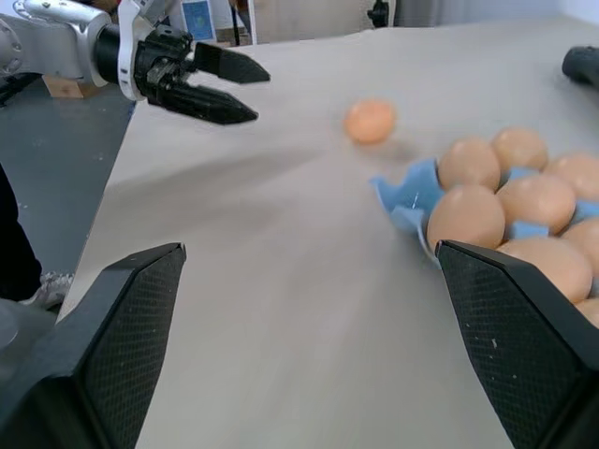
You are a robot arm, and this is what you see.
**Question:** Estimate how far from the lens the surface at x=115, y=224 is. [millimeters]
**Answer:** Depth: 299 mm.

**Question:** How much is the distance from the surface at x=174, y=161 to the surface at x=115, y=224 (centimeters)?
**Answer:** I'd say 10 cm.

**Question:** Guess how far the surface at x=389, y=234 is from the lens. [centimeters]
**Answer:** It's 26 cm away.

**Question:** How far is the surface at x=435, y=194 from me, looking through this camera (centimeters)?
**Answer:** Looks like 26 cm.

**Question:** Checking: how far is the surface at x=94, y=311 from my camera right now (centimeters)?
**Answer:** Looks like 6 cm.

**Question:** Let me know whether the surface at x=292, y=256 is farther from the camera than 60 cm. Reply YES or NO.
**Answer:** NO

